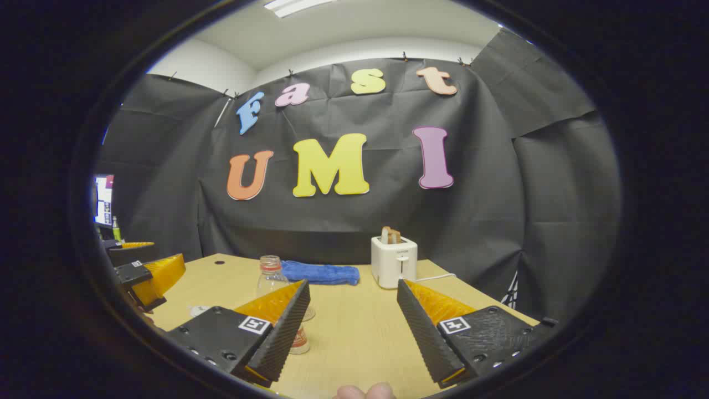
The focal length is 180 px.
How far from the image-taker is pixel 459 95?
66.0 centimetres

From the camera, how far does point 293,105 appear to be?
2.866ft

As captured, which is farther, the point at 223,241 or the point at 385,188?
the point at 223,241

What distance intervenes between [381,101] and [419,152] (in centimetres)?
38.5

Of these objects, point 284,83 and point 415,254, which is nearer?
point 415,254

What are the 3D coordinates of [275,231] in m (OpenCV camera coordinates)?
(-0.384, 0.149, 0.774)

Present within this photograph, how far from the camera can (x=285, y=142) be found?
84.5 centimetres

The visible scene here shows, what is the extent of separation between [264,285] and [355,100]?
0.981 metres

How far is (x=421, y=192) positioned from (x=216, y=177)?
124.3 cm

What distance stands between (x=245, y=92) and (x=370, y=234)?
1693 mm

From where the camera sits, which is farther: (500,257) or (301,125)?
(301,125)

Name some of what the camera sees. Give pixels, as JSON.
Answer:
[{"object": "teapot", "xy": [196, 310]}, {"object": "water bottle", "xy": [270, 274]}]

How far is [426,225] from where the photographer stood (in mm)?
705

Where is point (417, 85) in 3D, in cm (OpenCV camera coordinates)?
(34.5, -74.8, 73.2)

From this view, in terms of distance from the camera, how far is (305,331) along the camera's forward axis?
0.927ft

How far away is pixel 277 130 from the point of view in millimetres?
875

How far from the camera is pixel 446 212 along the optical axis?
0.682m

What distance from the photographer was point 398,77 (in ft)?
2.512
